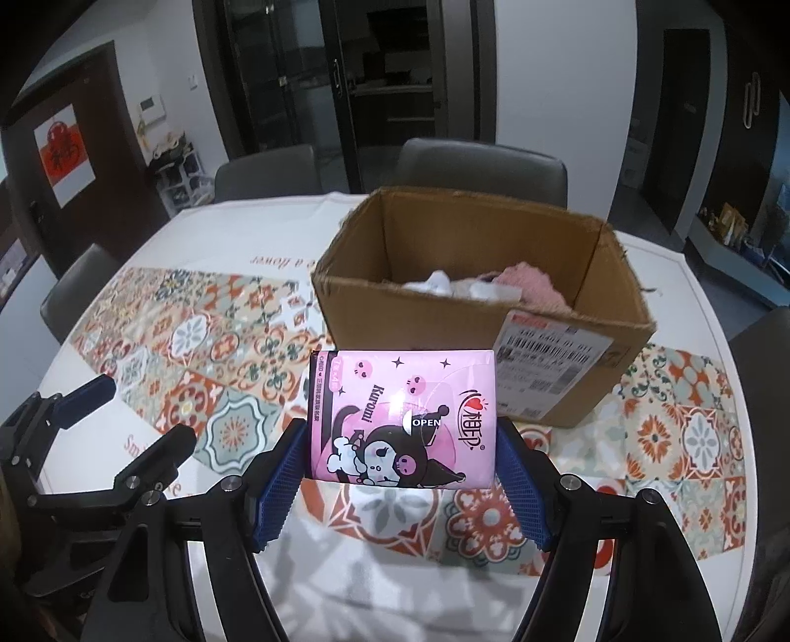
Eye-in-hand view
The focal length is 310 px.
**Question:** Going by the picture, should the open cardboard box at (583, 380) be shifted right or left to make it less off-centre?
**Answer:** Left

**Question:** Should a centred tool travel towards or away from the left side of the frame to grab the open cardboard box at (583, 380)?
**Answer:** Away from

